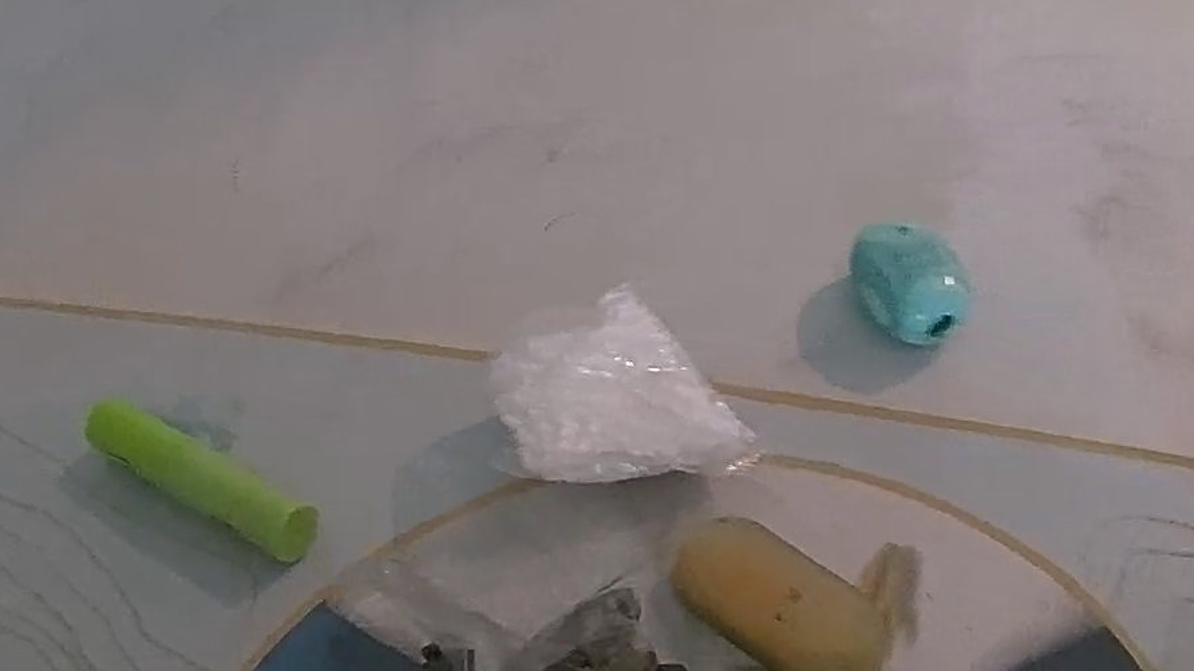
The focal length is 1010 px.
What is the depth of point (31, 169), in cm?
38.2
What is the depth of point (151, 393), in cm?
29.2
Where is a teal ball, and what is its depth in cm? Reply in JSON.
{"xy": [906, 272], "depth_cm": 25.7}
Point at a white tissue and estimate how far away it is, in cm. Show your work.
Pixel: (609, 399)
Opposite edges: (519, 456), (695, 368)
Size in the image = √((695 − 519)² + (456 − 368)²) = 197 px
Real size ≈ 4.8 cm
Distance from the camera = focal length × real size / size in the image = 1010 × 4.8 / 197 = 24.6 cm
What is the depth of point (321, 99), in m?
0.374
